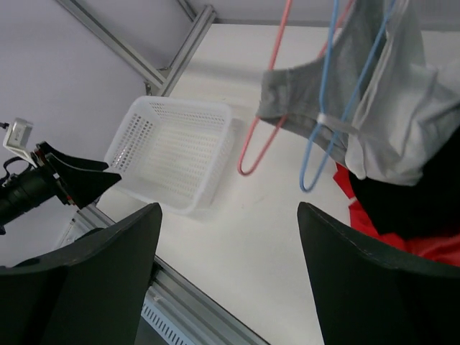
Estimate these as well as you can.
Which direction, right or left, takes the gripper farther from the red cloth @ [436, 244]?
Left
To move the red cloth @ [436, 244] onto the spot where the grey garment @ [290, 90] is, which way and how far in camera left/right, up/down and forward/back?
Left: 0.23m, up: 0.18m, back: 0.11m
